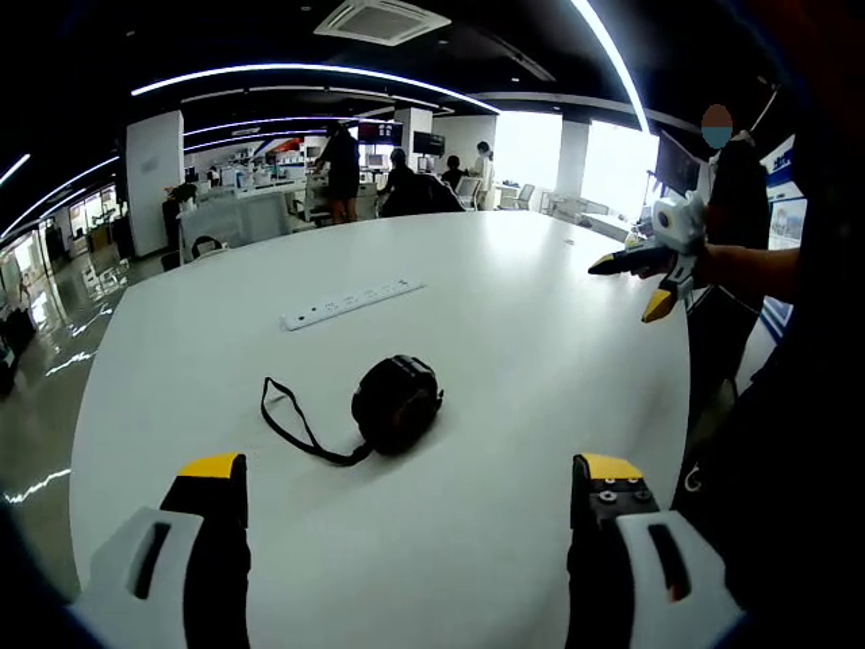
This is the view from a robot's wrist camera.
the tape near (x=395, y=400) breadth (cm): 9
